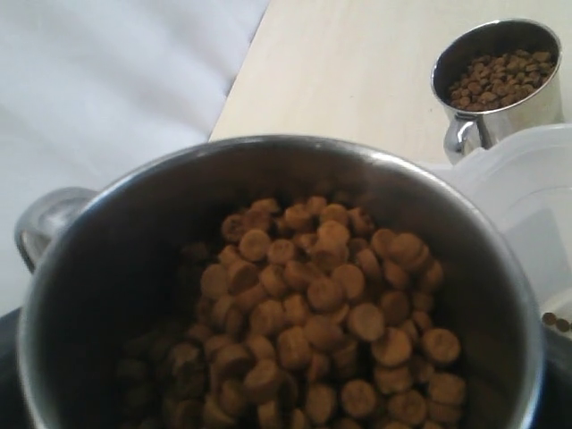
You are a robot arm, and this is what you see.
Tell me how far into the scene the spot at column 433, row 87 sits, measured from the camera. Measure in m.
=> 0.32
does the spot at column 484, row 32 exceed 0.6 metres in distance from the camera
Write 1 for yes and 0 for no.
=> 0
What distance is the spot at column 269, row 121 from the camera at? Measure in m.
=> 0.55
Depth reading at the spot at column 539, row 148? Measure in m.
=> 0.17
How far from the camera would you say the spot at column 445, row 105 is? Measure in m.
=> 0.31
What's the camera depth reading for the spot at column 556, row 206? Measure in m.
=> 0.20
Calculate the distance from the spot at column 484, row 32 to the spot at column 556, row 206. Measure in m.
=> 0.18
